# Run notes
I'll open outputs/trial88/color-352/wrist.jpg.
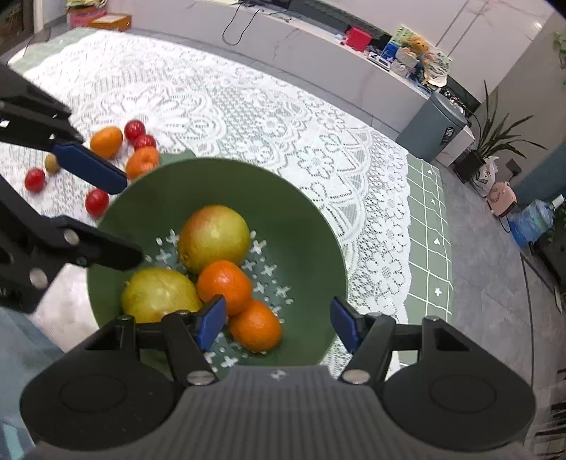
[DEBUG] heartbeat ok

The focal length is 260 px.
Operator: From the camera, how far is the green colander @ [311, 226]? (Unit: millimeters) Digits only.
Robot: 237
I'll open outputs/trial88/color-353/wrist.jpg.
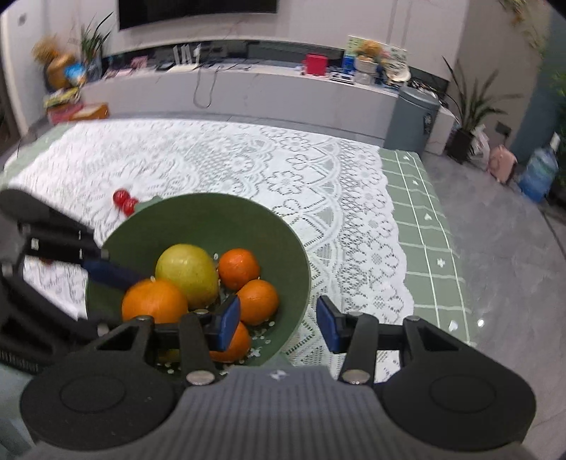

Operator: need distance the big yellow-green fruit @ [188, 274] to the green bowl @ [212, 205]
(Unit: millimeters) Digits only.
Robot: 80
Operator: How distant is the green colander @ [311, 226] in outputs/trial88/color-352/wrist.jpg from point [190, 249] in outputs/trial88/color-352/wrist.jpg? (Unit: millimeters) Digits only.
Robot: 107
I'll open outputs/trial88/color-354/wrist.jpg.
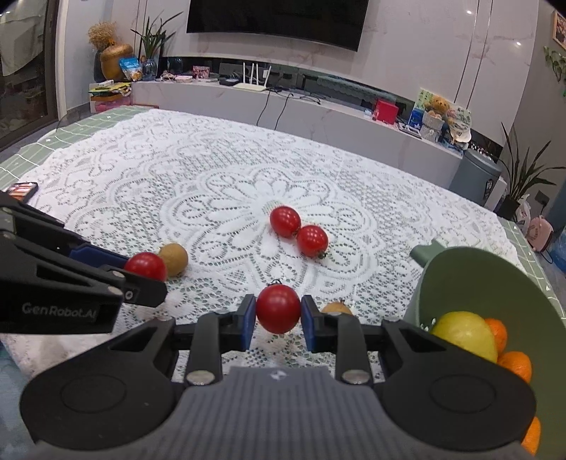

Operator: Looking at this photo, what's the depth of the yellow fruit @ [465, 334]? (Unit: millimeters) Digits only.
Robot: 140
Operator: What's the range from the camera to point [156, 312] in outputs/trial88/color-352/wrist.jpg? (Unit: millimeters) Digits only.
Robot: 168
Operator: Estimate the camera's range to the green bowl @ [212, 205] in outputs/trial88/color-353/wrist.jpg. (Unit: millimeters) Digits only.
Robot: 273
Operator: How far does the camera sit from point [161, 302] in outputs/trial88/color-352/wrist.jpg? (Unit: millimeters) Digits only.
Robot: 173
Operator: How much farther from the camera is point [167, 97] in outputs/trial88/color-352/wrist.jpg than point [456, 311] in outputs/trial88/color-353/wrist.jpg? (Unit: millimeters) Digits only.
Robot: 85
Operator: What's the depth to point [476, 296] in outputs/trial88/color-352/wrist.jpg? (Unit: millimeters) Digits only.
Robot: 1023
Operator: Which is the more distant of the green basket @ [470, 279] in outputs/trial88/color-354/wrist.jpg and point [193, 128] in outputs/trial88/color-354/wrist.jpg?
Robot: point [193, 128] in outputs/trial88/color-354/wrist.jpg
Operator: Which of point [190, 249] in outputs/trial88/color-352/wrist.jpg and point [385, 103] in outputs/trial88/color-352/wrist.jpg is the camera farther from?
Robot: point [385, 103] in outputs/trial88/color-352/wrist.jpg
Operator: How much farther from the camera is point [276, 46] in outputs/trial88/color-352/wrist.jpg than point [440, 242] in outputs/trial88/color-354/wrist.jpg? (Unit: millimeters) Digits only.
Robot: 918
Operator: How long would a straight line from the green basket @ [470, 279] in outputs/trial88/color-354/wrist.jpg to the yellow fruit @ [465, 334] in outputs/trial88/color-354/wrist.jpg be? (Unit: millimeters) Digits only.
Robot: 63
